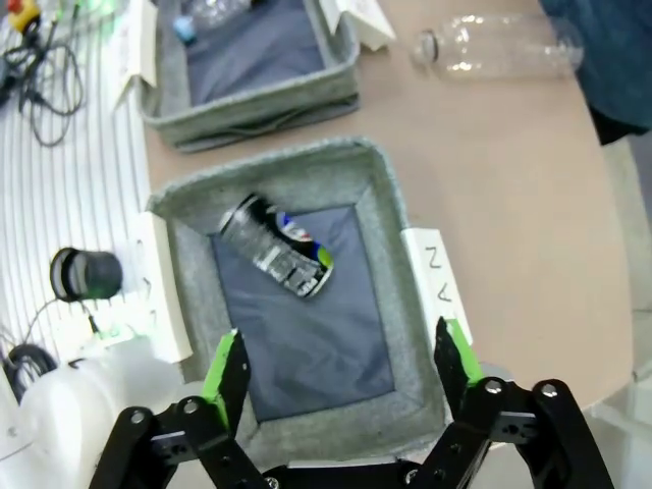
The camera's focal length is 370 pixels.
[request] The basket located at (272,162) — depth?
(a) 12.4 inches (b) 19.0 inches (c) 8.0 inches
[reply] a
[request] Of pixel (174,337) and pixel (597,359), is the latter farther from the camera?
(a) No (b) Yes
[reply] b
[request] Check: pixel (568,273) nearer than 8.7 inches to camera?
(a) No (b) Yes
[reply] a
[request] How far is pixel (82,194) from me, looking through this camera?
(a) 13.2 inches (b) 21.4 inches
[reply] b
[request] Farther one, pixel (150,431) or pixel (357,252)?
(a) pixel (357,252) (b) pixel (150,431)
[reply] a
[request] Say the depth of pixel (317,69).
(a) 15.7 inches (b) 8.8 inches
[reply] a
